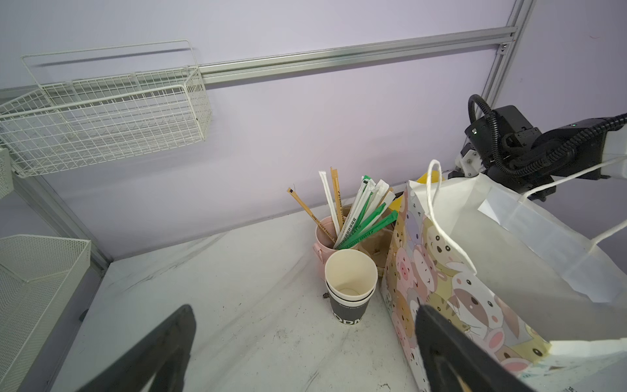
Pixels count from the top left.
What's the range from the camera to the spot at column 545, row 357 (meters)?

0.158 meters from the camera.

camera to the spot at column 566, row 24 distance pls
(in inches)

Approximately 19.7 inches.

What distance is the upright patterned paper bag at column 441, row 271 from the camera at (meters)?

Estimated at 0.243 meters.

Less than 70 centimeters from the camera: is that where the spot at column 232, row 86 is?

yes

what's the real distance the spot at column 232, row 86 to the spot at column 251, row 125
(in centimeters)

roughly 8.9 centimeters

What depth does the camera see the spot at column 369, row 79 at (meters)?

It's 0.559 meters away.

